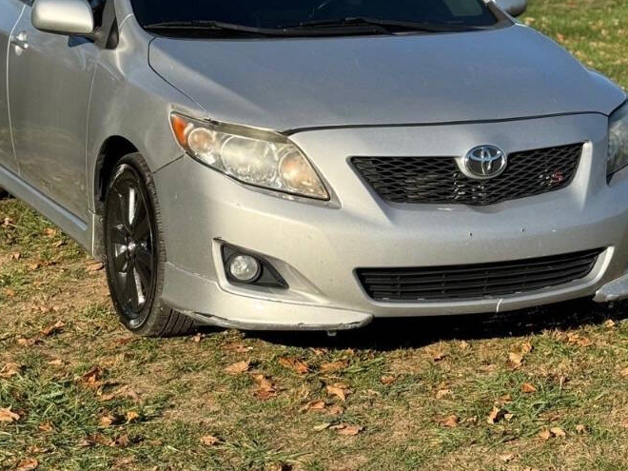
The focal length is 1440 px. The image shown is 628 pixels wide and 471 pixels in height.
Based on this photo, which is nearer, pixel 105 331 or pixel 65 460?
pixel 65 460

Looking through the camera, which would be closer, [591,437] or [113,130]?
[591,437]

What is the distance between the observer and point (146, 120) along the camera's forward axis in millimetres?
5351

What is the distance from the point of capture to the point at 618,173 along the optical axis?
17.9 ft

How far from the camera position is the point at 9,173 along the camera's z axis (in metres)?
7.10

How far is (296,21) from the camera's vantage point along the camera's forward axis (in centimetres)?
596

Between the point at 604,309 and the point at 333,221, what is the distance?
5.24ft

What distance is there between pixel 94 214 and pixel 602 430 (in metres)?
2.27

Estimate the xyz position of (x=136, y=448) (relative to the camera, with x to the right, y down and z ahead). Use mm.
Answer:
(-569, 683, 4596)

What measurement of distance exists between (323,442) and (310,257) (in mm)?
658

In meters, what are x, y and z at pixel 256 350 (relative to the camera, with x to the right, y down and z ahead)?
(-0.22, 0.44, 5.55)

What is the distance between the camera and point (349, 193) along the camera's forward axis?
4.92 m

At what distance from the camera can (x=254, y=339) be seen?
568 cm

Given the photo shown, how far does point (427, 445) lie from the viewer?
181 inches

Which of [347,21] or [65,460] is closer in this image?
[65,460]

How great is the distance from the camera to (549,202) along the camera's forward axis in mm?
5176

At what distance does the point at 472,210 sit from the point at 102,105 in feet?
5.30

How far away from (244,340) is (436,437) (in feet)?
4.03

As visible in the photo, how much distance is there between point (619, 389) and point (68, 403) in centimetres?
192

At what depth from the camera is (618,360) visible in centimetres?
539

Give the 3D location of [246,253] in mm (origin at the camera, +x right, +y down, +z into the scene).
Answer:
(-234, 63, 5015)
